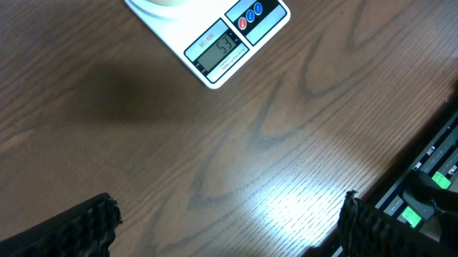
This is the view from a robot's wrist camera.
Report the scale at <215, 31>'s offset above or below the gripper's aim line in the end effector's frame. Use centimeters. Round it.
Up: 5 cm.

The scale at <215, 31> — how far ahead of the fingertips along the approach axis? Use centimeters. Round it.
25 cm.

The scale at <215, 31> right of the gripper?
No.

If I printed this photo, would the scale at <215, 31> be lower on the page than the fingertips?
No.

